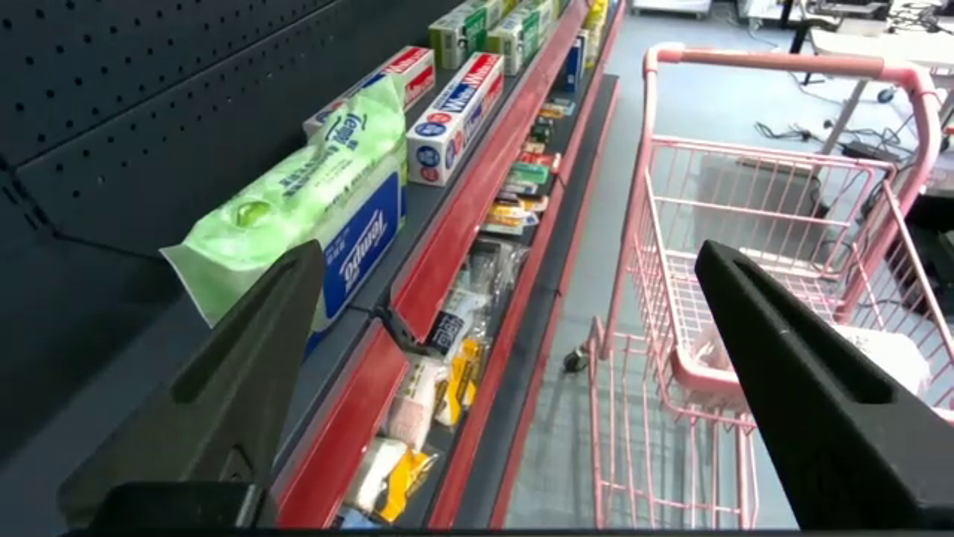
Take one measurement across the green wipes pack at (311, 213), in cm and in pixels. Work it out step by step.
Actual size ≈ 8.4 cm
Endpoints: (274, 167), (363, 277)
Size in pixels = √((363 - 274)² + (277 - 167)²) = 141 px
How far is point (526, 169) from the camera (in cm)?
118.4
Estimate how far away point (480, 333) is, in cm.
78.9
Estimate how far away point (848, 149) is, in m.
2.15
